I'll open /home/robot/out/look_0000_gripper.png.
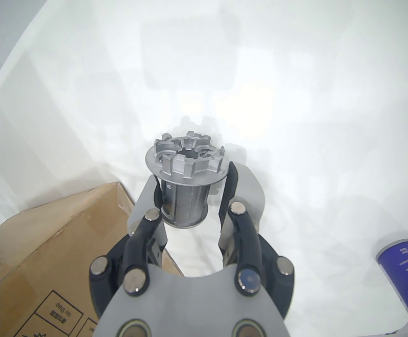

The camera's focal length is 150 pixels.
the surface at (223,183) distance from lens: 14.6 centimetres
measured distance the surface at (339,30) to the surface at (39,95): 25.3 centimetres
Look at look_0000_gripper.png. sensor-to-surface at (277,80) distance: 9.7 centimetres
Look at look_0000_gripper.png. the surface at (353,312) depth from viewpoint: 20.2 centimetres
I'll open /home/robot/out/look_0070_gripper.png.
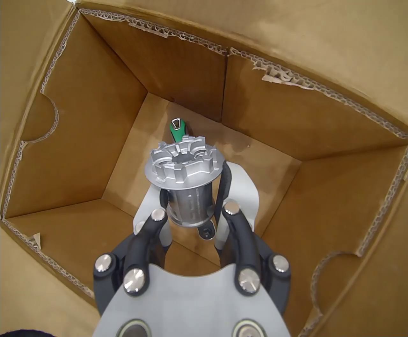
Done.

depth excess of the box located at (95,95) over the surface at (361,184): 6.1 centimetres
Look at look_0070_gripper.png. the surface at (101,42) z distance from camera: 15.7 centimetres
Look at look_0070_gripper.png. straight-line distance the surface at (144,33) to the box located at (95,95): 10.3 centimetres
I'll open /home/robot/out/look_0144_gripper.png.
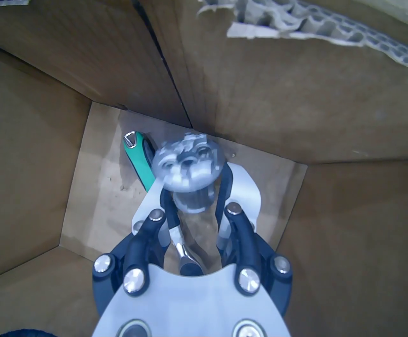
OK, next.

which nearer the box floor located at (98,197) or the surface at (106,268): The surface at (106,268)
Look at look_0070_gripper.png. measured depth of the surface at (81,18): 12.6 centimetres
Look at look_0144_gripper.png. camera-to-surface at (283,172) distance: 17.7 centimetres
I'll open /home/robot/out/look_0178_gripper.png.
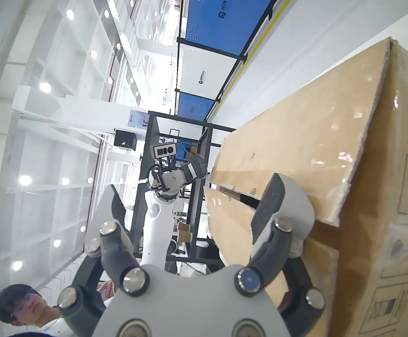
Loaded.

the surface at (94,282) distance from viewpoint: 6.8 centimetres
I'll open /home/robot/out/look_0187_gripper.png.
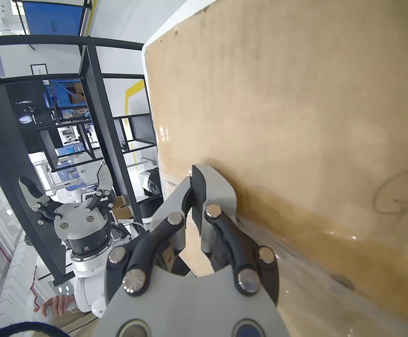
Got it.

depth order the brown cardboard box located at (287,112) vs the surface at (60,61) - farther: The surface at (60,61)
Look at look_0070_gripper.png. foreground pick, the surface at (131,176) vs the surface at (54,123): The surface at (54,123)
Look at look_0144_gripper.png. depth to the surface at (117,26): 5.7 centimetres
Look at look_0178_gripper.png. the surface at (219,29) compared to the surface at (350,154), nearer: The surface at (350,154)
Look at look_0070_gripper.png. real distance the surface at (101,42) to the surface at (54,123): 10.2 centimetres
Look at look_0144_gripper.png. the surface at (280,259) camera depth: 6.8 centimetres
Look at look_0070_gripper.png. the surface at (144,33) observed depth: 12.5 centimetres
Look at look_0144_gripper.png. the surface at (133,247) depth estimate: 6.9 centimetres
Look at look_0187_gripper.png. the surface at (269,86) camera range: 7.4 centimetres
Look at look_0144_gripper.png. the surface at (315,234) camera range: 13.3 centimetres
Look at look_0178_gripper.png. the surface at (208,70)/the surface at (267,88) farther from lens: The surface at (208,70)
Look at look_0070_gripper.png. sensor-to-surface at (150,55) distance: 15.5 centimetres
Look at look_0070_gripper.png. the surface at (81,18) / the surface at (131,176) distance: 22.1 centimetres
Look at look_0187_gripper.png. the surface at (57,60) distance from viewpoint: 206.6 centimetres
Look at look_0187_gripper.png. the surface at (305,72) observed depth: 6.1 centimetres
